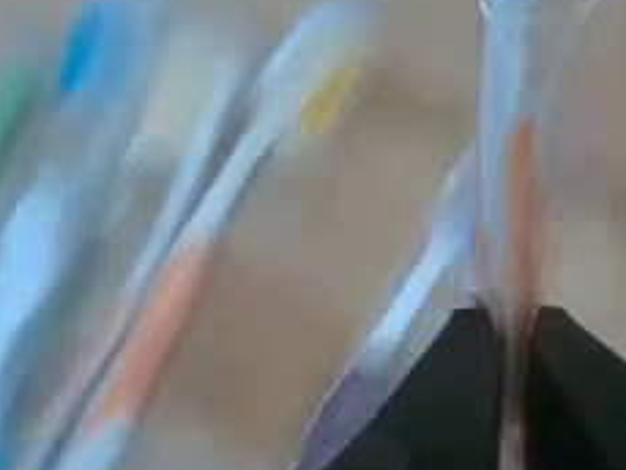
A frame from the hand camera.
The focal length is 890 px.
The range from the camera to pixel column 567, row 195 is 163 millimetres.
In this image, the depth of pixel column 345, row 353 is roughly 196 millimetres.
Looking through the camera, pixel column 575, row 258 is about 166 millimetres away.
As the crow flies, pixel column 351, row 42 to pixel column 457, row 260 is 48 millimetres.
